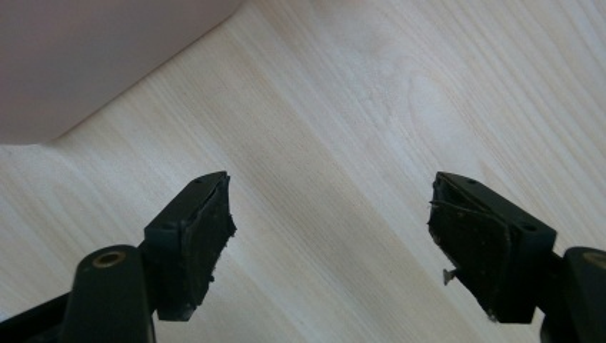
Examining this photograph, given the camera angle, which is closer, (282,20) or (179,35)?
(179,35)

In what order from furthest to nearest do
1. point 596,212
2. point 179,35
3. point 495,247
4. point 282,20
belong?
point 596,212
point 282,20
point 179,35
point 495,247

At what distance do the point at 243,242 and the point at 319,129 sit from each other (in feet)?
0.253

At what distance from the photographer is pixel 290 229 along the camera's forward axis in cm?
17.8

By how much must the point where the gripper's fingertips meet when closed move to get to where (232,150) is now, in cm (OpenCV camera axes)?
(-4.8, -1.8, 6.1)

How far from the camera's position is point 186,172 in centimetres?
17.1

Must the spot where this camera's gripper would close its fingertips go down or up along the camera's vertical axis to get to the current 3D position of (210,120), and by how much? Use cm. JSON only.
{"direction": "up", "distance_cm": 3.4}

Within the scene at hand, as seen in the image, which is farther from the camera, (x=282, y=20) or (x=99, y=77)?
(x=282, y=20)

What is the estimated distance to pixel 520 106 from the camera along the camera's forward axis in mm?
191

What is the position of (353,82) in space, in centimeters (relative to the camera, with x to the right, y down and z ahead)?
(3.0, -5.1, 17.9)

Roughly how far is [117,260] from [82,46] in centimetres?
8.9

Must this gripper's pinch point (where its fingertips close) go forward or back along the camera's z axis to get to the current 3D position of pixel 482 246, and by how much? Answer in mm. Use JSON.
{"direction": "back", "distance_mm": 38}

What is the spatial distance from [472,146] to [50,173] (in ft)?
0.782

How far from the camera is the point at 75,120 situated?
0.507 feet

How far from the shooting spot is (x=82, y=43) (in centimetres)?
10.9

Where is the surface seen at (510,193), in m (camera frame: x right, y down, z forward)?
(0.130, 0.014, 0.192)

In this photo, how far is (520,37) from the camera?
7.45 inches

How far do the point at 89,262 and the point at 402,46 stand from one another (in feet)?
0.595

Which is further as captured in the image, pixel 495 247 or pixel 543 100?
pixel 543 100

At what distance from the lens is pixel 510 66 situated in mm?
189

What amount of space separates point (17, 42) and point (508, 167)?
0.237 metres

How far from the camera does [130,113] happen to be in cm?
16.6

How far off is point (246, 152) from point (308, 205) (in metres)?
0.046

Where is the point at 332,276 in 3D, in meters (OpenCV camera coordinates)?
(0.017, 0.062, 0.182)

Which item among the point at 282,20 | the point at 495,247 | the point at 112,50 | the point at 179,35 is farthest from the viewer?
the point at 282,20

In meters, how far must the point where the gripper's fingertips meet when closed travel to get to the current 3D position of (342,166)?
0.070

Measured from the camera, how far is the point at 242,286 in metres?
0.176
